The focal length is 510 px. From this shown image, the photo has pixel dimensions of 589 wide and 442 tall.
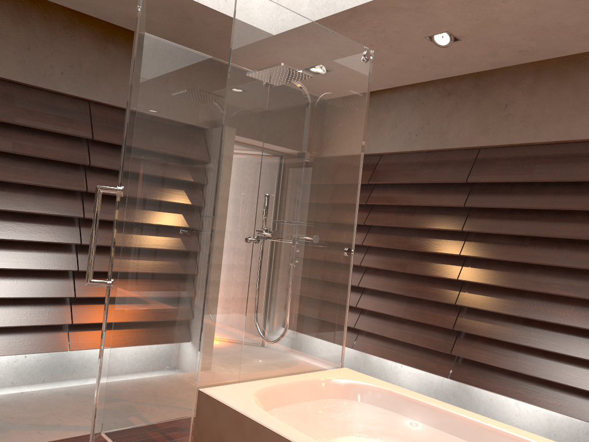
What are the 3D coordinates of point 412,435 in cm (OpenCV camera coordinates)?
(47, 86, 204)

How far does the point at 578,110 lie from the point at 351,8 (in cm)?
174

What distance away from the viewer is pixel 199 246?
3.11m

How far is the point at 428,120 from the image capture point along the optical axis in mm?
4339

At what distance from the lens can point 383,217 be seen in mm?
4540

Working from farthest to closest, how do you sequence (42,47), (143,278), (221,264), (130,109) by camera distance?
(42,47)
(143,278)
(221,264)
(130,109)

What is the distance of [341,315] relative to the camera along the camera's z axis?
8.80 feet

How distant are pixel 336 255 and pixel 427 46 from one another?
1.67 m

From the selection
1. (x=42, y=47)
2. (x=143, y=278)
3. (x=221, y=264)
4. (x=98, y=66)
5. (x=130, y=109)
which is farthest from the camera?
(x=98, y=66)

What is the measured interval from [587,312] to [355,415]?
76.8 inches

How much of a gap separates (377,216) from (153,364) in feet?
7.99

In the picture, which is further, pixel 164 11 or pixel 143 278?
pixel 164 11

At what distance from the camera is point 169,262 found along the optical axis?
9.77 feet

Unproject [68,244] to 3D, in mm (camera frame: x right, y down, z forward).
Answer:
(-1624, 171, 3660)

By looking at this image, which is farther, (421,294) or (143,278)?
(421,294)

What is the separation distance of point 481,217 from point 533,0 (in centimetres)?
168

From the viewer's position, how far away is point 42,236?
3472 millimetres

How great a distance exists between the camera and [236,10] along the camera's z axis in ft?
7.06

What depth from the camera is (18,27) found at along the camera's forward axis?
133 inches

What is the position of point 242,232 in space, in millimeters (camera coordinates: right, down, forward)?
(-227, 49, 2228)

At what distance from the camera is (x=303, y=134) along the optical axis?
2.44 meters

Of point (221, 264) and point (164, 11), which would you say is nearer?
point (221, 264)

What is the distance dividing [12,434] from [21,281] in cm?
113
